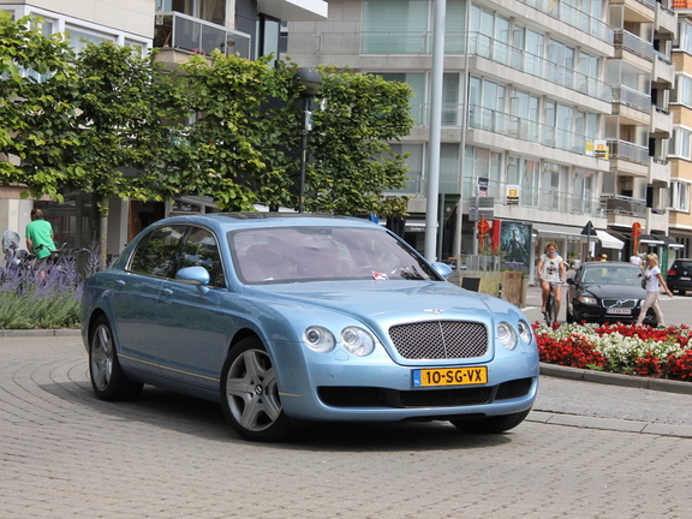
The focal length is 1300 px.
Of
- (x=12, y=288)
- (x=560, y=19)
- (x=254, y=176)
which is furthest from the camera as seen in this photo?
(x=560, y=19)

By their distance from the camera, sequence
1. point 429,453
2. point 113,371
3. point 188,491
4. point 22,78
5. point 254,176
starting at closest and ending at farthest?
point 188,491 < point 429,453 < point 113,371 < point 22,78 < point 254,176

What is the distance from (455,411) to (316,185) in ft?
72.0

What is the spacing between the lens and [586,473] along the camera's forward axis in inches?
310

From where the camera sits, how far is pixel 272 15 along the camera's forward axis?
43.4 metres

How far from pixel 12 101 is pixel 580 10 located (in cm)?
4925

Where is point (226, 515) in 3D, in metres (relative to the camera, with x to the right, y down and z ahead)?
(-0.57, 1.22, 6.20)

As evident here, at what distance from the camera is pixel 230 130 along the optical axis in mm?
28892

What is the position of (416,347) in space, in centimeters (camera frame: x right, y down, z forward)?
(45, 57, 839)

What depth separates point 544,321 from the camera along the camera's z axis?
28.8m

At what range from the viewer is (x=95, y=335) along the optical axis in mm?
11332

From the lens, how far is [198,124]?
28842 millimetres

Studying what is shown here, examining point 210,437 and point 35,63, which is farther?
point 35,63

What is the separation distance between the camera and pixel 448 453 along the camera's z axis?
850 cm

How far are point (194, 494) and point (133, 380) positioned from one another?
4048 mm

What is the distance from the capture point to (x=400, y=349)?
8.35 meters

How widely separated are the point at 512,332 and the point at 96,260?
13211mm

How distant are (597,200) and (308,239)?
64150mm

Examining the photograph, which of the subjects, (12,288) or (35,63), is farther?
(35,63)

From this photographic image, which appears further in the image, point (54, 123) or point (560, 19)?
point (560, 19)

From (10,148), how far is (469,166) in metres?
35.4

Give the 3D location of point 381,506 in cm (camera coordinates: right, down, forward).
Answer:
(18, 124, 654)

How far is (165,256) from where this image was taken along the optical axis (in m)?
10.6
